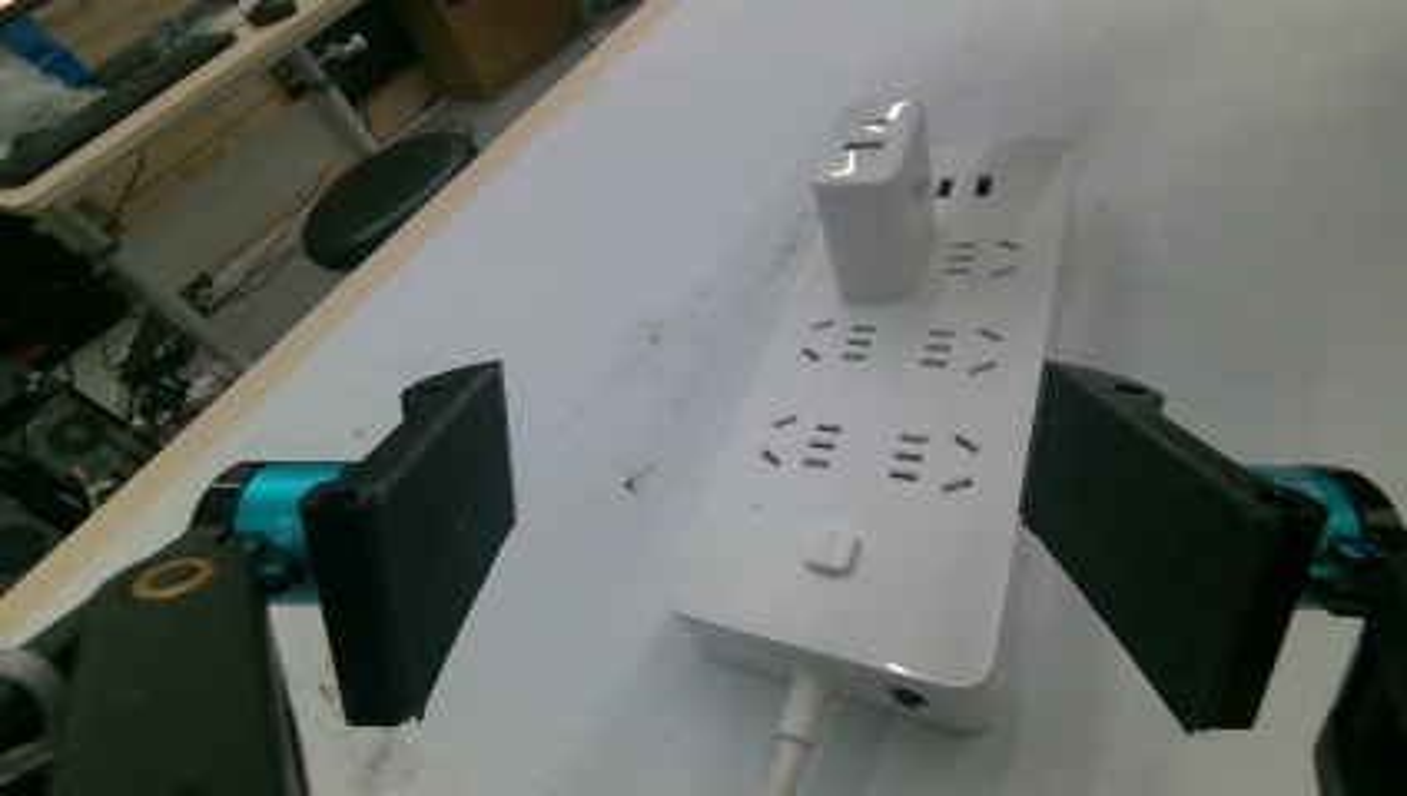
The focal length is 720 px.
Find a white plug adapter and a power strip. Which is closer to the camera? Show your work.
White plug adapter: at (871, 184), depth ≈ 21.1 cm
Power strip: at (847, 578), depth ≈ 18.4 cm
Comparison: 18.4 < 21.1
Answer: power strip
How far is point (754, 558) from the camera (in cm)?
19.6
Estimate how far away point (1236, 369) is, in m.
0.220
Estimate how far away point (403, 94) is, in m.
2.409
